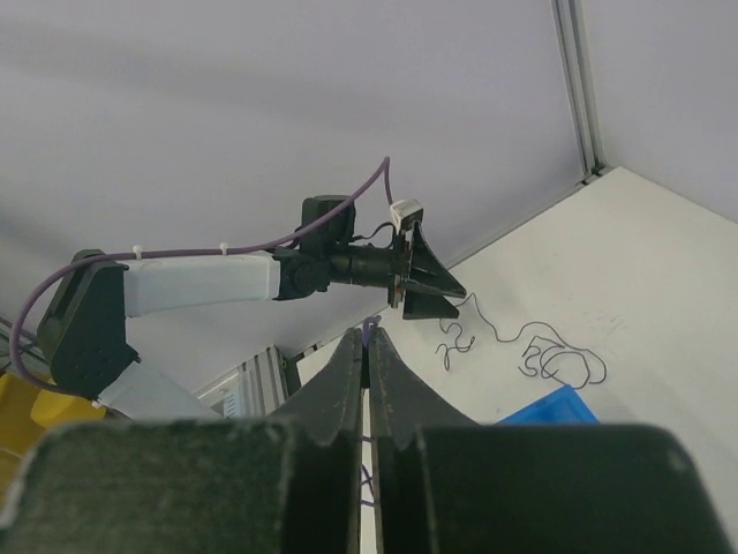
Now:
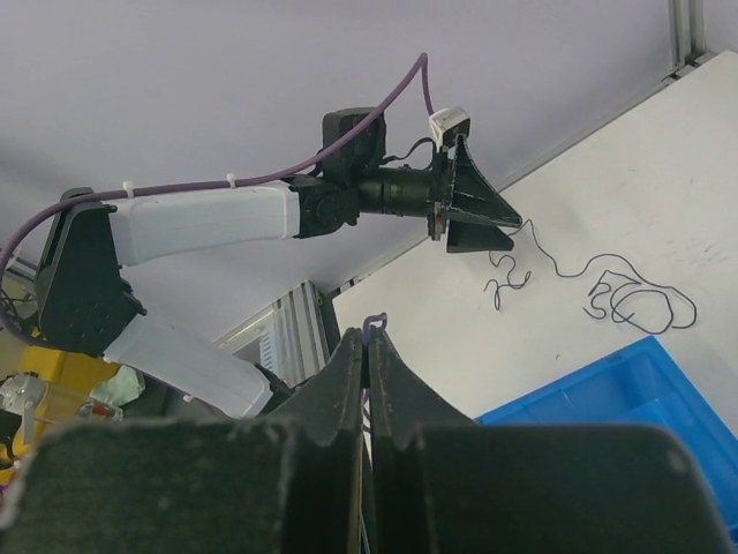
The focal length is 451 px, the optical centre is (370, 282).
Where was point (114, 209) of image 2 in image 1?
[127, 268]
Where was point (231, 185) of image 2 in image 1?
[223, 252]
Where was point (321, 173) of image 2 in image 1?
[297, 247]
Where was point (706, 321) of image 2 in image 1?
[614, 377]
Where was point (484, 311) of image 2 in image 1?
[436, 371]
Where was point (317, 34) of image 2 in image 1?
[298, 133]
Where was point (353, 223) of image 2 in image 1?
[323, 290]
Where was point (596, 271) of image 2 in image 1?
[528, 337]
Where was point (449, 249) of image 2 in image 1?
[404, 316]
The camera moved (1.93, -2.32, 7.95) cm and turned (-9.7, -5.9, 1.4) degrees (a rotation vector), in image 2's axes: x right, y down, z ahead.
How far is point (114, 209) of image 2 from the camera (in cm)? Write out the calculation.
Match in image 1: (127, 268)
Lens distortion: small
Without the rotation = (127, 268) rotated by (9.7, 5.9, -1.4) degrees = (179, 198)
Shift in x = 179 - 114 = 65 px
Pixels from centre = 179 - 370 = -191 px
Depth = (focal length × move right - pixels from centre × move ahead) / shift = (451 × 1.93 - (-191) × 7.95) / 65 = (870.43 - (-1518.45)) / 65 = 2388.88 / 65 = 36.8 cm
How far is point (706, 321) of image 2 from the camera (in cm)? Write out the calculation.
Match in image 1: (614, 377)
Lens distortion: small
Without the rotation = (614, 377) rotated by (9.7, 5.9, -1.4) degrees = (673, 296)
Shift in x = 673 - 706 = -33 px
Pixels from centre = 673 - 370 = 303 px
Depth = (focal length × move right - pixels from centre × move ahead) / shift = (451 × 1.93 - 303 × 7.95) / (-33) = (870.43 - 2408.85) / (-33) = -1538.42 / (-33) = 46.6 cm
